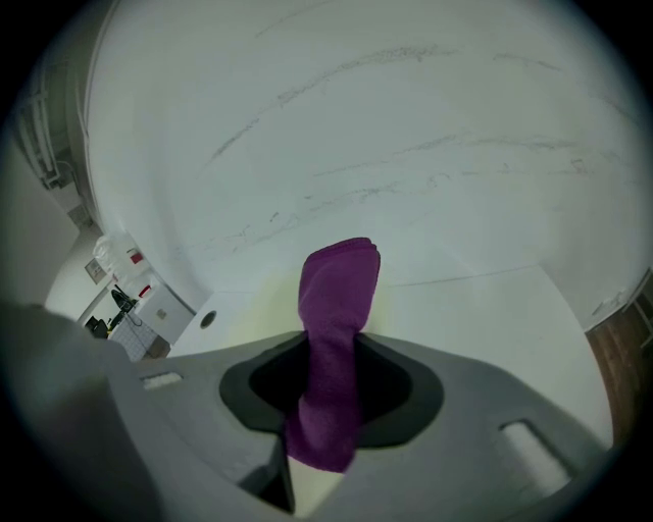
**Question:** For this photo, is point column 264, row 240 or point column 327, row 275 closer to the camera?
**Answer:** Point column 327, row 275, by the look of it.

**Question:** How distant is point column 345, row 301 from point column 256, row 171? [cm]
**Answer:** ~21.5 cm

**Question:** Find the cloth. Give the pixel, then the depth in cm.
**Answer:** column 336, row 307, 10.3 cm

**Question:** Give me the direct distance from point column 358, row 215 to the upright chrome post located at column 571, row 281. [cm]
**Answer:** I can't answer that: there isn't an upright chrome post in the photo.

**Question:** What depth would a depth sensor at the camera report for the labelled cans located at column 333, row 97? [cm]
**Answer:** I'd need a view that shows the labelled cans, and this one doesn't.

